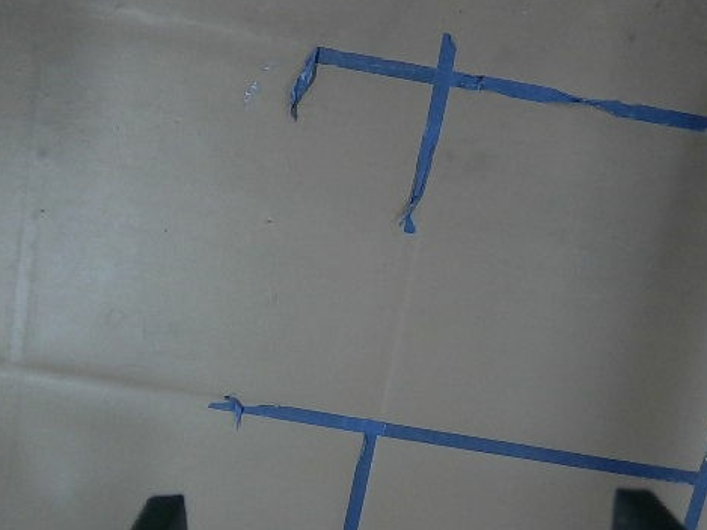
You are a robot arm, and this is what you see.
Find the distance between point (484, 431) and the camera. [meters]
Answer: 0.493 m
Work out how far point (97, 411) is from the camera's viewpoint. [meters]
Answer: 0.483 m
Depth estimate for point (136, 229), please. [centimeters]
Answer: 45.9 cm
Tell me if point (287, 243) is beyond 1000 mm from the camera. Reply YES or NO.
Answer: NO
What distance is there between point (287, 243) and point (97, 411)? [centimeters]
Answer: 17.8 cm
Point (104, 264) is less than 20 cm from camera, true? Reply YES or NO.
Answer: NO
